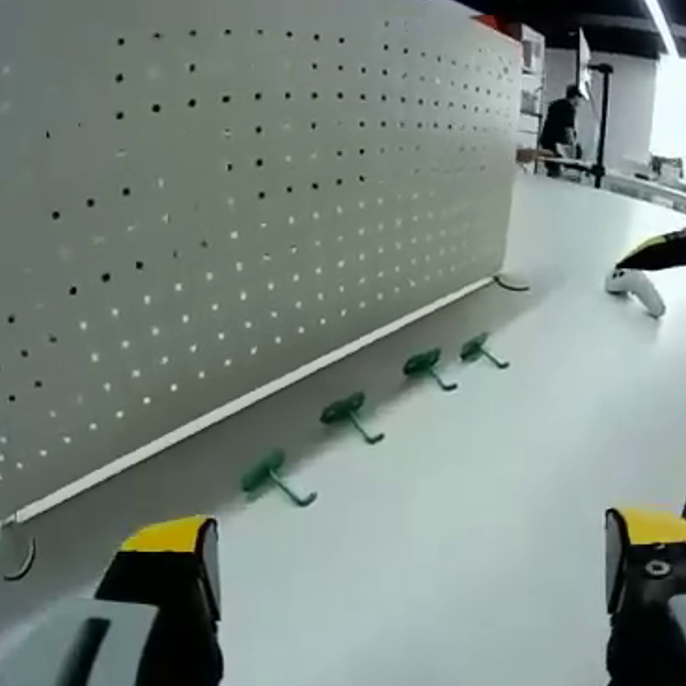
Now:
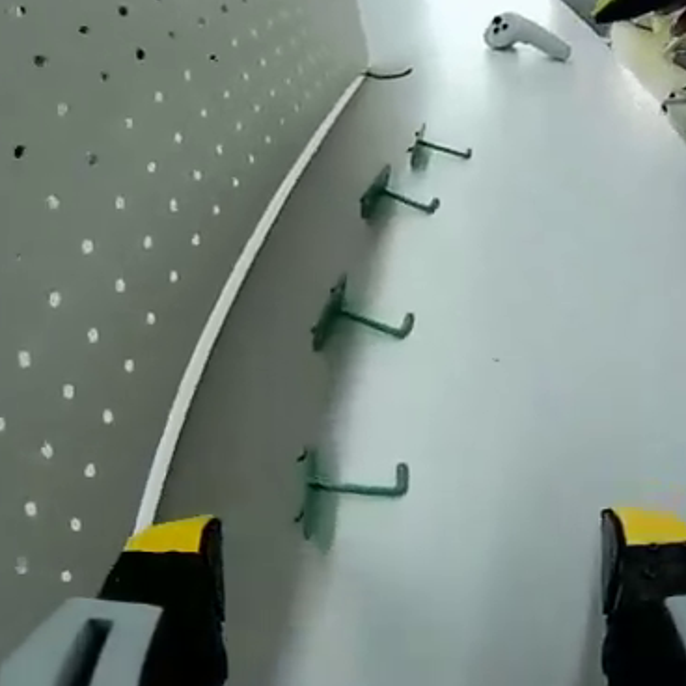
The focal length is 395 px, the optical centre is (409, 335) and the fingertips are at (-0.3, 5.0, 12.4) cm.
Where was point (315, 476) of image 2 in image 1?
[273, 470]
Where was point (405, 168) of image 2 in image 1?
[456, 358]
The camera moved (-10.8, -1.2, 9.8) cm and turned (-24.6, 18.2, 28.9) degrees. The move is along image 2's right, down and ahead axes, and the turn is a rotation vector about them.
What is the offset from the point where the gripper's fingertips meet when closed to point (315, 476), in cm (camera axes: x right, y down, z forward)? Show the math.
Same point in image 1: (273, 470)
Lens distortion: noticeable, but triangulation still works here
Corrected for the turn = (273, 470) rotated by (24.6, -18.2, -28.9) degrees = (185, 391)
Shift in x = 185 - 315 = -130 px
Pixels from centre = 185 - 409 = -224 px
Depth = (focal length * move right - pixels from centre * move ahead) / shift = (395 * (-10.8) - (-224) * 9.8) / (-130) = (-4266 - (-2195.2)) / (-130) = -2070.8 / (-130) = 15.9 cm
Right of the camera ~ -4.0 cm
Down from the camera ~ 6.1 cm
From the fingertips = (right, down, depth) - fingertips = (-4.0, 6.1, 15.9) - (-0.3, 5.0, 12.4) = (-3.7, 1.1, 3.5) cm
Would closing now pinch that exact spot? no
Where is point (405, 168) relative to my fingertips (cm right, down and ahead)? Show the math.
Same point in image 1: (456, 358)
Lens distortion: small
Corrected for the turn = (456, 358) rotated by (24.6, -18.2, -28.9) degrees = (292, 192)
Shift in x = 292 - 405 = -113 px
Pixels from centre = 292 - 409 = -117 px
Depth = (focal length * move right - pixels from centre * move ahead) / shift = (395 * (-10.8) - (-117) * 9.8) / (-113) = (-4266 - (-1146.6)) / (-113) = -3119.4 / (-113) = 27.6 cm
Right of the camera ~ -0.3 cm
Down from the camera ~ -12.4 cm
From the fingertips = (right, down, depth) - fingertips = (-0.3, -12.4, 27.6) - (-0.3, 5.0, 12.4) = (0.0, -17.4, 15.2) cm
Would closing now pinch that exact spot? no
